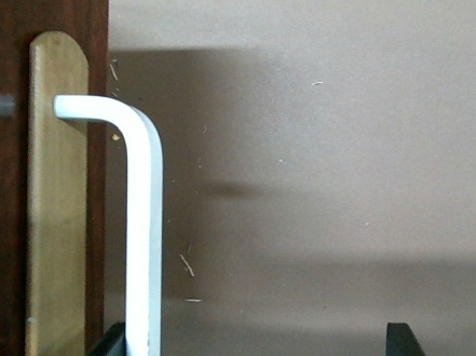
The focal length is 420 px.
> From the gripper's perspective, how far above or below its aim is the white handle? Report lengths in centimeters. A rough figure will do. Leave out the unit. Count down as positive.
-7
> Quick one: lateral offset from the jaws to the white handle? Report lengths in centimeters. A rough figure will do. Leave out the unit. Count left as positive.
+4
